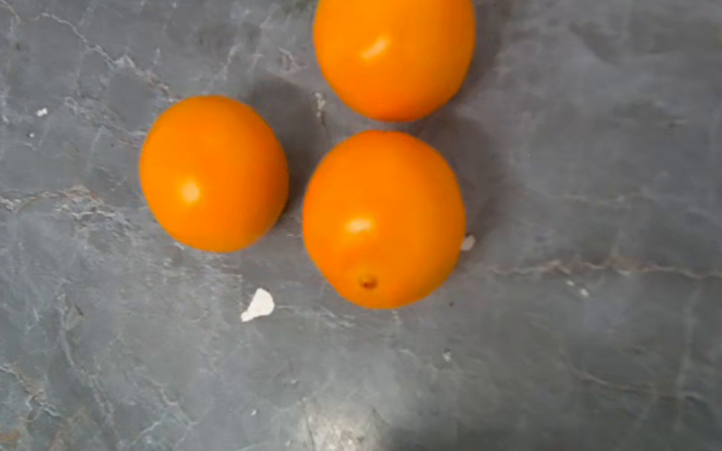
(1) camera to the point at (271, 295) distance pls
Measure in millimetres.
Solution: approximately 130 millimetres
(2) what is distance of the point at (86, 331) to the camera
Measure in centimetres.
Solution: approximately 15.1 centimetres
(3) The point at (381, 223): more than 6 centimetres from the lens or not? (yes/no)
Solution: yes
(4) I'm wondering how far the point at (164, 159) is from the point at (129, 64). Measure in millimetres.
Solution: approximately 62 millimetres
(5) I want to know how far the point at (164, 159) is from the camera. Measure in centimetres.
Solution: approximately 10.9 centimetres
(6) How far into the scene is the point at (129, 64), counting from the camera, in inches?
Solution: approximately 6.1 inches
